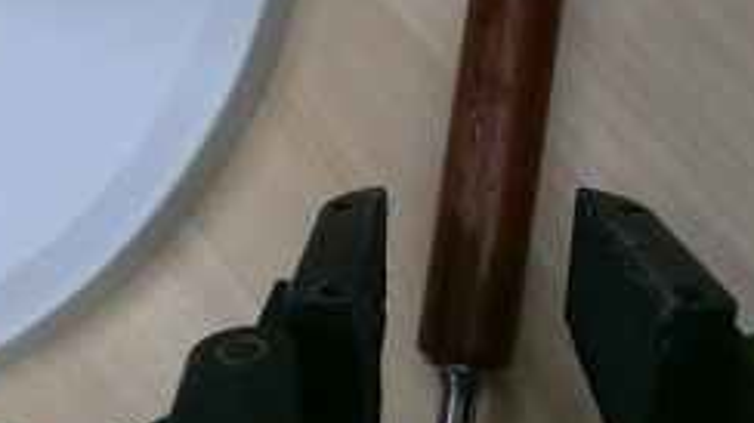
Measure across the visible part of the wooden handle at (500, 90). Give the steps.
True size ≈ 1.7 cm
Endpoints: (458, 84), (547, 97)
Apparent size = √((547 − 458)² + (97 − 84)²) = 90 px
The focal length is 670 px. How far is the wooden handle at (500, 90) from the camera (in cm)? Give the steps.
Distance = focal length × true size ÷ apparent size = 670 × 1.7 ÷ 90 = 12.7 cm
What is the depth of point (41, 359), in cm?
14.0
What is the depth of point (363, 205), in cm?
9.3
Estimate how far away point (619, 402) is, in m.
0.082
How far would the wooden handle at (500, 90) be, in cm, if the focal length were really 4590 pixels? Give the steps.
Distance = focal length × true size ÷ apparent size = 4590 × 1.7 ÷ 90 = 86.7 cm
